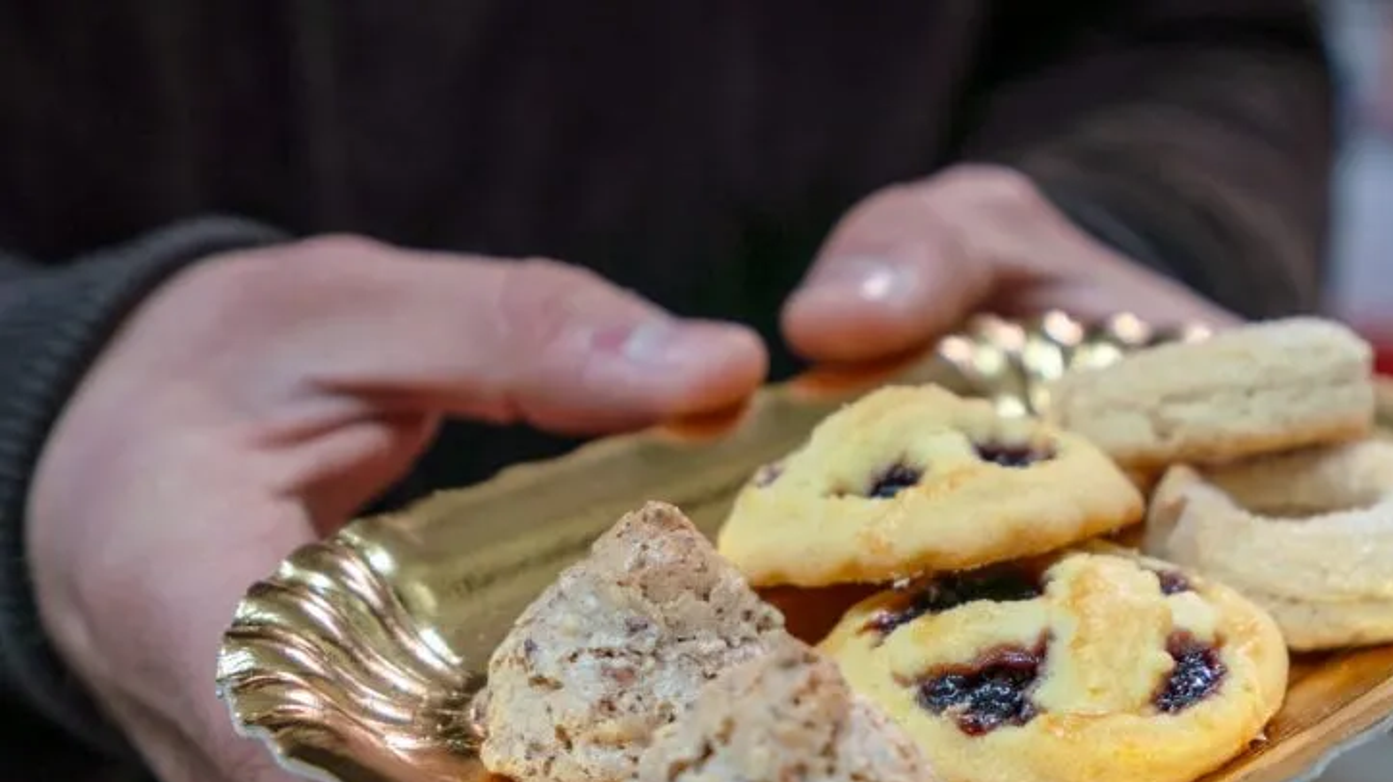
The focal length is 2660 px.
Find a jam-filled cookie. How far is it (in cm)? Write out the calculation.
Position in the image: (1068, 677)
Opposite edges: (842, 669), (1286, 684)
Apparent size = sqrt((1286 - 842)^2 + (684 - 669)^2) = 444 px
Real size ≈ 6.7 cm
Depth = focal length * real size / apparent size = 2660 * 6.7 / 444 = 40.1 cm
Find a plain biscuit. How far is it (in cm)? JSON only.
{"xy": [1334, 538], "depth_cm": 44.1}
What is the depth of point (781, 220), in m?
0.52
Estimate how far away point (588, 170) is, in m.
0.48
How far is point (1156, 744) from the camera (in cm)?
38.7
